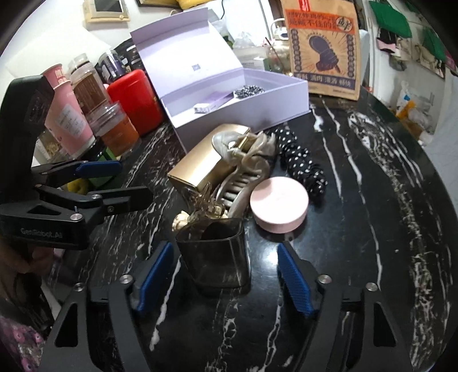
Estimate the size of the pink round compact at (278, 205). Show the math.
True size ≈ 4.8 cm
Endpoints: (250, 205), (308, 205)
Apparent size = 308 − 250 = 58 px
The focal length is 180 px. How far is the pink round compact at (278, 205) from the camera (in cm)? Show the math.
Distance = focal length × true size ÷ apparent size = 180 × 4.8 ÷ 58 = 14.9 cm
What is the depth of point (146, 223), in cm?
19.3
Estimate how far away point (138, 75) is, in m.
0.282
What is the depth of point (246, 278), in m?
0.123
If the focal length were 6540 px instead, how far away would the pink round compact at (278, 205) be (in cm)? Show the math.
Distance = focal length × true size ÷ apparent size = 6540 × 4.8 ÷ 58 = 541.2 cm
